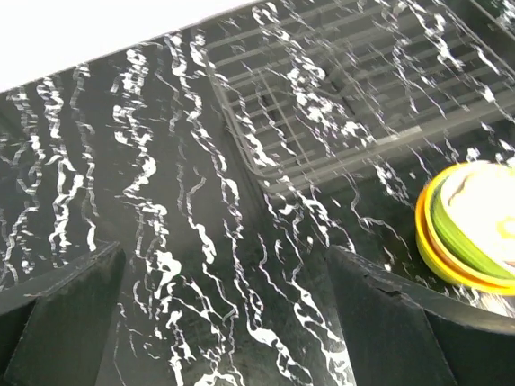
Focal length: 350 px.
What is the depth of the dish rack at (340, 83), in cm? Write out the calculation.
True size ≈ 43.6 cm
Opposite edges: (224, 117), (494, 19)
Apparent size = √((494 − 224)² + (117 − 19)²) = 287 px
Depth = focal length × true size / apparent size = 350 × 43.6 / 287 = 53.2 cm
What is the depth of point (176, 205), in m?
0.464
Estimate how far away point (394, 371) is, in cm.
9.0
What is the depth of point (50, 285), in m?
0.091
